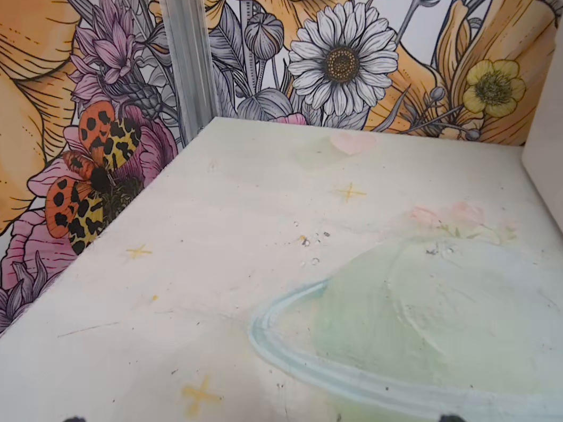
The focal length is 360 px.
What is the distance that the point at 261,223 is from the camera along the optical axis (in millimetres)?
309

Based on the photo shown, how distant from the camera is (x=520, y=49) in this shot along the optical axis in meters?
0.383

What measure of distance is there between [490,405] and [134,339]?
0.683 ft

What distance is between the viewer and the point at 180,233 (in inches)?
11.94

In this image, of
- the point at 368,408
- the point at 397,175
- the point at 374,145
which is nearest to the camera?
the point at 368,408

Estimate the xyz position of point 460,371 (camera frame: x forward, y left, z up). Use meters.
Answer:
(0.200, -0.100, -0.085)

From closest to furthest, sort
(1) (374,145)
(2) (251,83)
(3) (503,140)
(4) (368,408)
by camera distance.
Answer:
(4) (368,408) < (1) (374,145) < (3) (503,140) < (2) (251,83)

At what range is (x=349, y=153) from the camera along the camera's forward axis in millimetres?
394

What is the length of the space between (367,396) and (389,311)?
5.9 centimetres

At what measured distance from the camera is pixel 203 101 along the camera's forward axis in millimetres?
487

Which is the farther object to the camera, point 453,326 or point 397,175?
point 397,175

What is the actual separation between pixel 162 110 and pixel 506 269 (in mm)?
385

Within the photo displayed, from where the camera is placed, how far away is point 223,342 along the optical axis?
0.719 feet

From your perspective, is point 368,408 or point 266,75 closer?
point 368,408

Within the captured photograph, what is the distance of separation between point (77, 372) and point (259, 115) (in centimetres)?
38.6

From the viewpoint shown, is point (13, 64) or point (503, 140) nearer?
point (13, 64)

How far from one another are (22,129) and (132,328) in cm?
17.0

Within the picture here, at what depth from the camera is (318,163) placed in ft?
1.254

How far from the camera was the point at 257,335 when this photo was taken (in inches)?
8.74

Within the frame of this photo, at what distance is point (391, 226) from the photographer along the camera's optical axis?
29.9 cm

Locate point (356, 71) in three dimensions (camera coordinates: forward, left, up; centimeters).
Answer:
(44.3, -8.8, 15.4)

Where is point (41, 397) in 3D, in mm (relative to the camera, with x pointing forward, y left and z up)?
(194, 139, -101)

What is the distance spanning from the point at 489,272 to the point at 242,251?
18.0 cm
